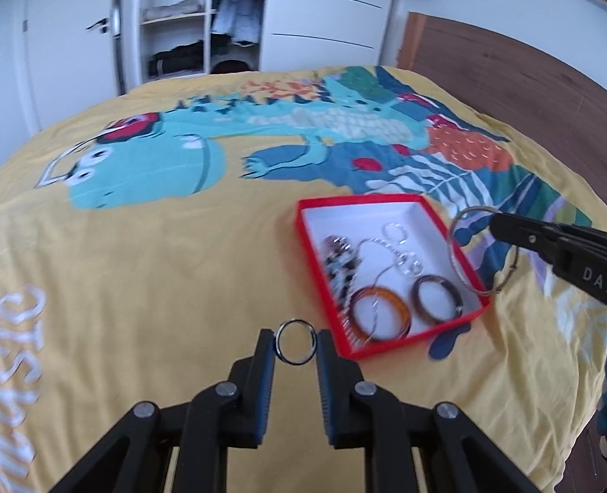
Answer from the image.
I'd like the distance from the camera to the red box located at (x=309, y=251). Answer in inches. Number only. Answer: 12.5
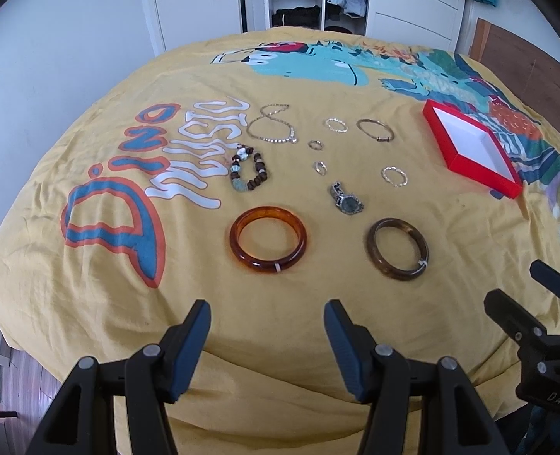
I'd like the distance from the camera to the yellow bedspread located at (x=78, y=283). Answer in inches. Number only. Answer: 7.8
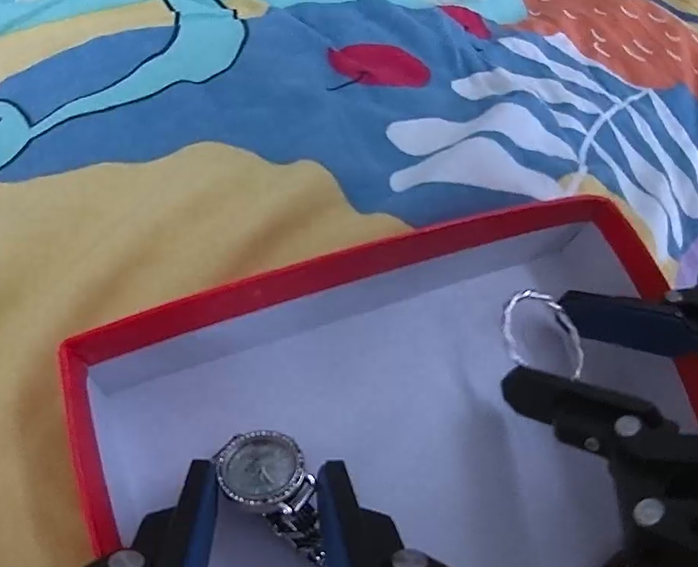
I'd like the distance from the camera to the surface at (x=315, y=502). Answer in inches. Number only. Answer: 4.4
